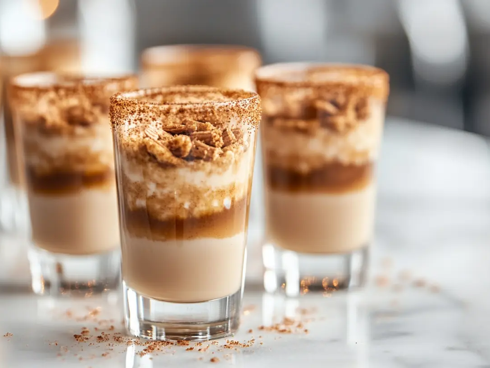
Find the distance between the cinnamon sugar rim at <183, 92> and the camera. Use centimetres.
36.9 cm
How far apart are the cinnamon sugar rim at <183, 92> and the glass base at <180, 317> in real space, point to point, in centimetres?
7.4 cm
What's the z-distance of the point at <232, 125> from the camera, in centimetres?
34.4 cm
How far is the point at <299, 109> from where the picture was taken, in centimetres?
38.9 cm
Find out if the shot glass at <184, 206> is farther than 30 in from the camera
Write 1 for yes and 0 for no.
0
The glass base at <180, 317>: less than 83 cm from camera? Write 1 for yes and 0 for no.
1
